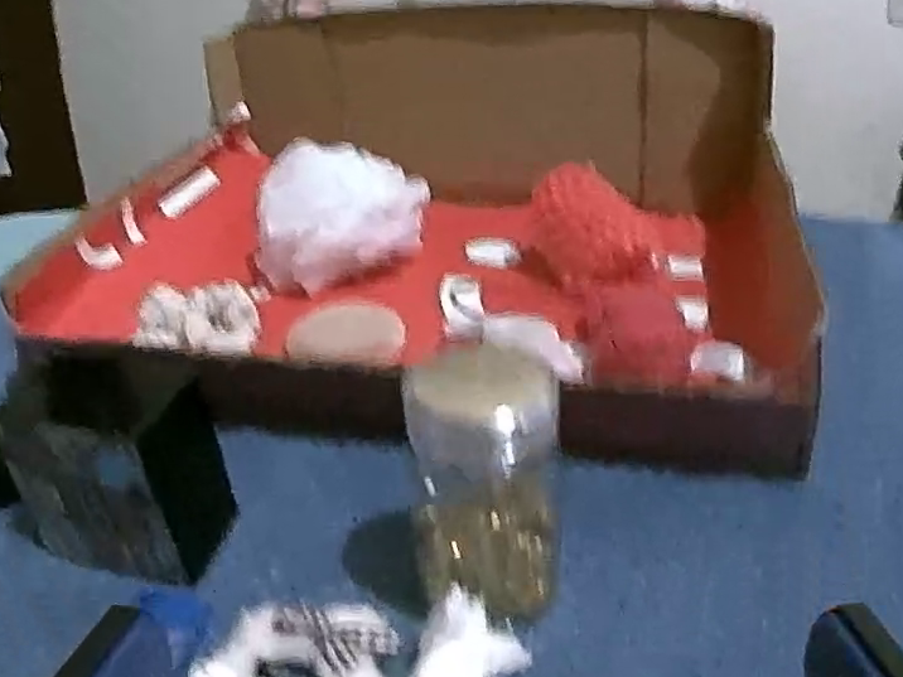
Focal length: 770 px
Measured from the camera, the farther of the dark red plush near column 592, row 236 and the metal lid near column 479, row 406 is the dark red plush.
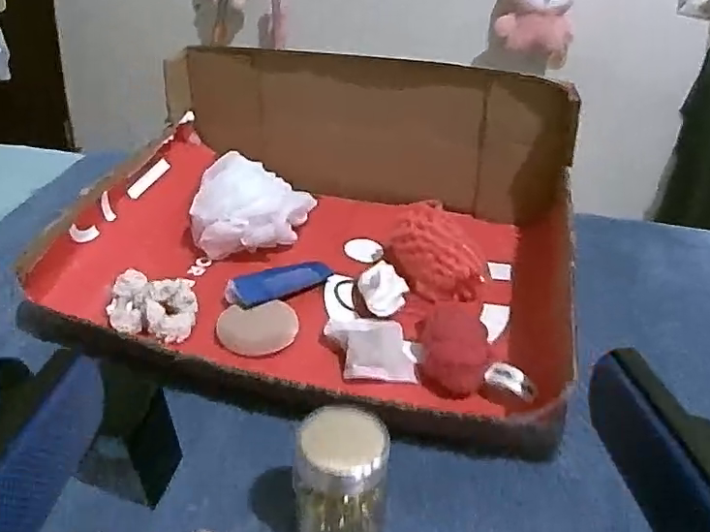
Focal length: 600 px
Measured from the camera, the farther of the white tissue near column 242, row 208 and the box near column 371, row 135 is the box.
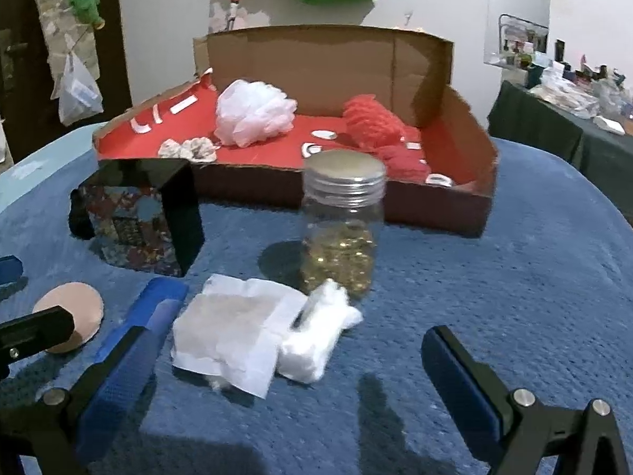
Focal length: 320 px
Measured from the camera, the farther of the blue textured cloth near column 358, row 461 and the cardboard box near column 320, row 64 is the cardboard box.
